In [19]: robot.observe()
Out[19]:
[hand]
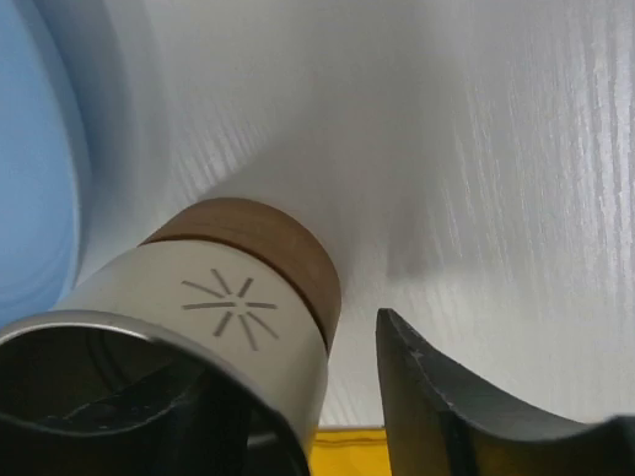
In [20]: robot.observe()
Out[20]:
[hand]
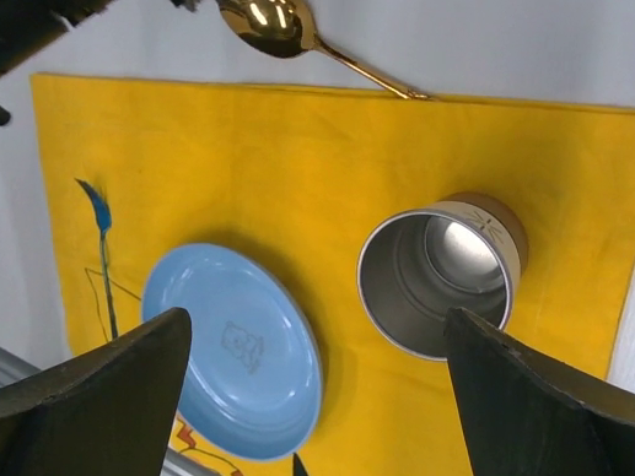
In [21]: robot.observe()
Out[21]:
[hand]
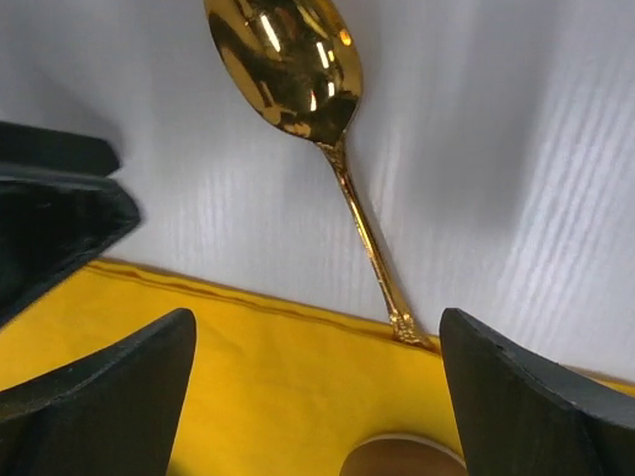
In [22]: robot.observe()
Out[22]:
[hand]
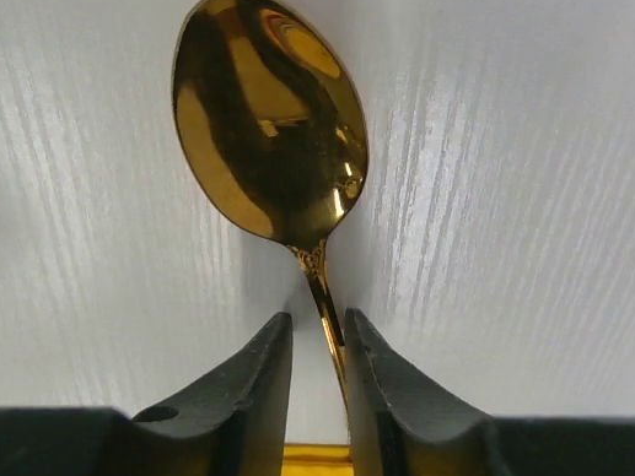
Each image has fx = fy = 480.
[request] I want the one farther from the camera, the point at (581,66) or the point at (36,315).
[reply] That would be the point at (36,315).
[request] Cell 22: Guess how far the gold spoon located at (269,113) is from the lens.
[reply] About 0.116 m.
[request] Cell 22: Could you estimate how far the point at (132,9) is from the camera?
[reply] 0.111 m from the camera.
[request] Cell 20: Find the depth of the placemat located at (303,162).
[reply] 0.346 m, roughly.
